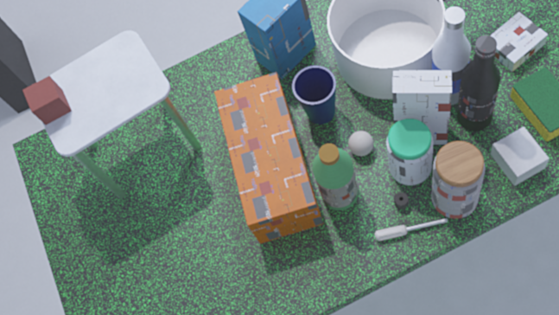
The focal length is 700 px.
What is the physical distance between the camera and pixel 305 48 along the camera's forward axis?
1.287 metres

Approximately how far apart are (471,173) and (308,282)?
321mm

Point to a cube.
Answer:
(47, 100)

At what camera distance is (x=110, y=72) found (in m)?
1.108

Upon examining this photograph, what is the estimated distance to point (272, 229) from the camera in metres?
1.130

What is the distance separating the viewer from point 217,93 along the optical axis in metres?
1.190

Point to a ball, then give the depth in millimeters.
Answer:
[360, 143], 1171 millimeters

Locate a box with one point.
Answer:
(517, 41)

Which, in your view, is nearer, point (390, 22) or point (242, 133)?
point (242, 133)

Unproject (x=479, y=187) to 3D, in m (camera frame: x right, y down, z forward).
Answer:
(0.302, 0.045, 1.041)

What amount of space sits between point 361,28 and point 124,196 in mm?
533

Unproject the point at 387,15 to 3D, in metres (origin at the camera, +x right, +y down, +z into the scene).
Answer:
(0.204, -0.269, 1.306)

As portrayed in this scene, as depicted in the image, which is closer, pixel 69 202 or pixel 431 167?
pixel 431 167

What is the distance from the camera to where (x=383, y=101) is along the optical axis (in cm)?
124.0

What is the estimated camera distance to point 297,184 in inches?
43.22

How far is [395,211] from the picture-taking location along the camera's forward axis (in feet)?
3.793

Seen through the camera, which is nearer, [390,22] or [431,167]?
[431,167]

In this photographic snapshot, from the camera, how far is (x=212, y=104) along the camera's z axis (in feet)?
4.265

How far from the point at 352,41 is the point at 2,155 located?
4.347 ft

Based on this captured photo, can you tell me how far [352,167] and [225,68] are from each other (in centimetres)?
37.9
